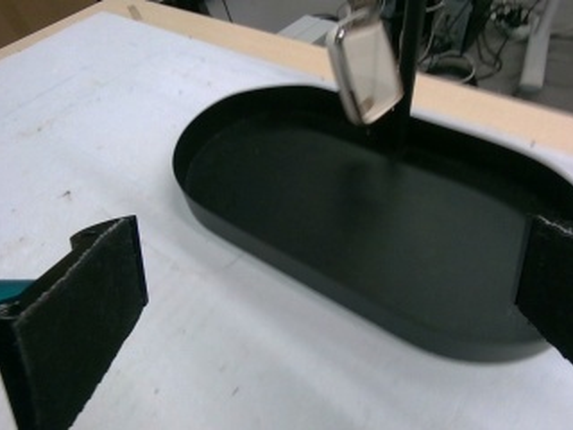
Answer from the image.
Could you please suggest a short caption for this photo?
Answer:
Black oval tray on a white surface
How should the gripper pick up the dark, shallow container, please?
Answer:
Grip it gently by its raised rim and keep it level while lifting.
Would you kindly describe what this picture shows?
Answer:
A robot gripper's dark fingers frame a black, round-ended tray on a white-covered table, with a shiny, pale rectangular object hanging above it and cables in the background.
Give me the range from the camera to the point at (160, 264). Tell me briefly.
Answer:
Its depth is about 0.265 m.
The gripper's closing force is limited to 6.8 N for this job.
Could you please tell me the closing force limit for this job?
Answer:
6.8 N
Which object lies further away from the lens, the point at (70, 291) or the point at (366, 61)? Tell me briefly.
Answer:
I'd go with the point at (366, 61).
